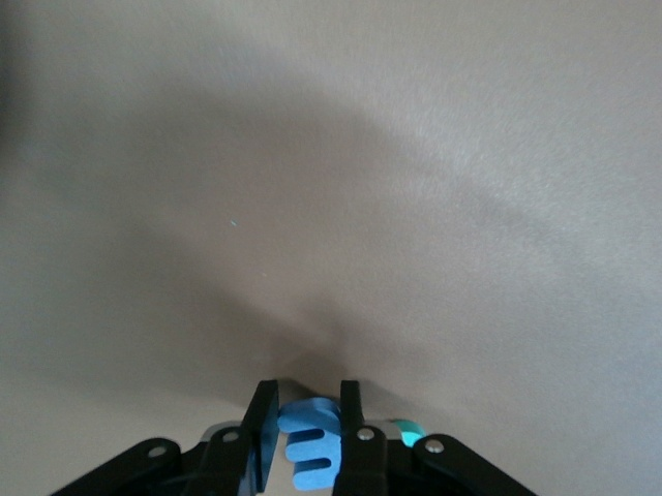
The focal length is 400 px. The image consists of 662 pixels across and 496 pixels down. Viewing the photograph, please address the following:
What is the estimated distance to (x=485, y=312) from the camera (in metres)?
0.157

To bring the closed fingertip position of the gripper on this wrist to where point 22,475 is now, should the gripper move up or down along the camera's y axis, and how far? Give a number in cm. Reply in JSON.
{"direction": "down", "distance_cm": 3.6}

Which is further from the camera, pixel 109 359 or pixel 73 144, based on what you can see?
pixel 109 359

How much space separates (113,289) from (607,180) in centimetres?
18.8

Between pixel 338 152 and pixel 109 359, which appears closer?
pixel 338 152

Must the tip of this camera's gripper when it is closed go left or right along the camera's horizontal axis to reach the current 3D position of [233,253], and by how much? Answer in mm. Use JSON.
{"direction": "left", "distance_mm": 27}

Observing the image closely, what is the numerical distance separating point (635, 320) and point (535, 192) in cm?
6.9

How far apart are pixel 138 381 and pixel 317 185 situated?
0.109 m

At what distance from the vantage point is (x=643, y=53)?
0.435 feet

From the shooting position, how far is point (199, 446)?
12.2cm

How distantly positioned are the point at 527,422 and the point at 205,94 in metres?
0.182

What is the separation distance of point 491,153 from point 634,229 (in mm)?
63

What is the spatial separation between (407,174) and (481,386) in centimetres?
9.4

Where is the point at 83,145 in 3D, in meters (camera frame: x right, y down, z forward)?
(-0.087, -0.037, 0.138)

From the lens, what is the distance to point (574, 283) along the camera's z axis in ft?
0.505

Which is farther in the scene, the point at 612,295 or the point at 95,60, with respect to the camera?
the point at 612,295

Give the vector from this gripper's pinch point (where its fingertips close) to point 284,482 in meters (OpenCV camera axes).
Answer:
(-0.012, 0.040, 0.013)

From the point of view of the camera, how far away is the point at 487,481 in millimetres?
94

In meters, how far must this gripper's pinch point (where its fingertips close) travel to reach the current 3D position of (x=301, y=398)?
0.004

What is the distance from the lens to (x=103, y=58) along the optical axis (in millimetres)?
131

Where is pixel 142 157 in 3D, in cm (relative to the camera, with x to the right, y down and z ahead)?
(-6.7, -3.3, 14.0)

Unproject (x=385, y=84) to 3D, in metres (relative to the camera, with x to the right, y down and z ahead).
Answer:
(0.017, -0.057, 0.134)

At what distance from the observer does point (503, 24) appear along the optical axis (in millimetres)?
130

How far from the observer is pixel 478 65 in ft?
0.436

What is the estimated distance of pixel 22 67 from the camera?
13.2 centimetres
